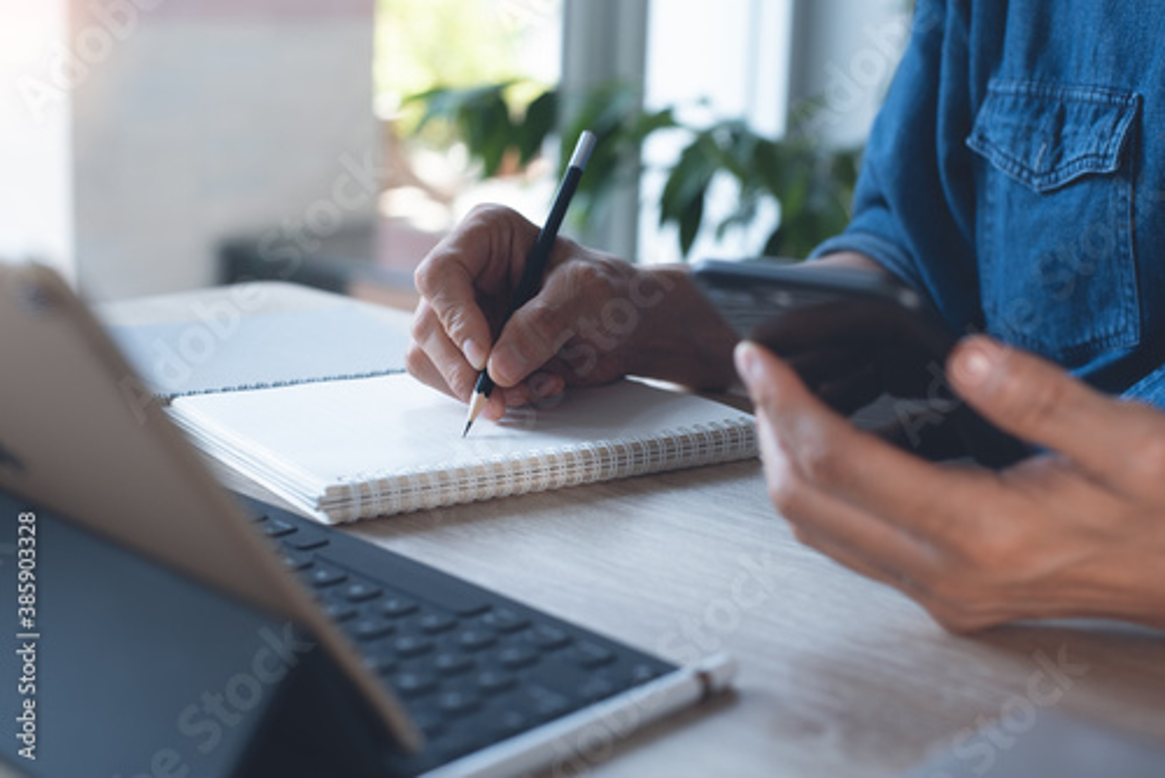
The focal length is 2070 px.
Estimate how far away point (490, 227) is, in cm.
97.7
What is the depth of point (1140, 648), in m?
0.692
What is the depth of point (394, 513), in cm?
78.9
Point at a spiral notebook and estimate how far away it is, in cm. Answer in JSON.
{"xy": [432, 453], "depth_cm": 82.7}
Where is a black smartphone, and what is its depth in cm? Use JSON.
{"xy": [858, 345], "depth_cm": 67.6}
